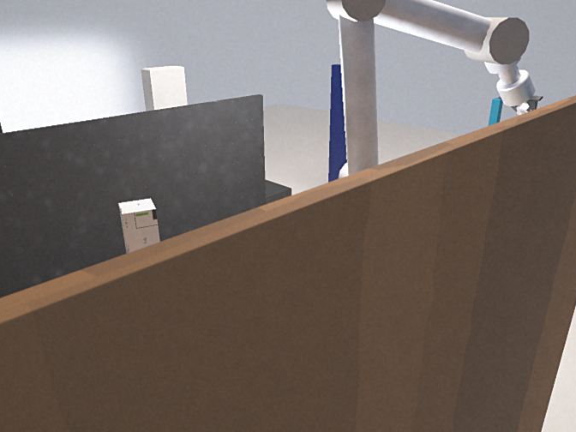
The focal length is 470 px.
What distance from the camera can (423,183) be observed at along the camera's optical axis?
0.397 meters

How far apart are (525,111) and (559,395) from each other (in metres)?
1.011

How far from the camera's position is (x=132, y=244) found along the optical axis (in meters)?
1.050

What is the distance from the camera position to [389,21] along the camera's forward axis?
1.091 m

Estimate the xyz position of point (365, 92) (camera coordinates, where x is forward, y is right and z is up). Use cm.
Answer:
(113.5, 18.7, 29.9)

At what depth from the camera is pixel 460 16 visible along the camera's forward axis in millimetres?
1109

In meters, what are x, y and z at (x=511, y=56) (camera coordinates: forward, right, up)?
(1.142, 0.542, 0.389)

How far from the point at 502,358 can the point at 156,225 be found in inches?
29.07

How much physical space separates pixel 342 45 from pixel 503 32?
38.4cm

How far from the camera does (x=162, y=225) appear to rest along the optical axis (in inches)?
57.43

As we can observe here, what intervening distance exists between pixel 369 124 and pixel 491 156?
2.318 feet

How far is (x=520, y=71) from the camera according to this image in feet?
4.069

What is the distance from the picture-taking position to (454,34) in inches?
44.08

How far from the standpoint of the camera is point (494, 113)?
2.478 m

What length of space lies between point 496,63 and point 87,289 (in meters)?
1.200

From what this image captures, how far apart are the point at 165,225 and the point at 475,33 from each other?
3.326 feet

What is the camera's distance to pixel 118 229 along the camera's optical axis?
1.358 m

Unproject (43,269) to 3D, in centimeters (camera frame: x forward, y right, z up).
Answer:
(123.7, -64.7, -14.2)

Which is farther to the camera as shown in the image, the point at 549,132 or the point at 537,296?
the point at 537,296
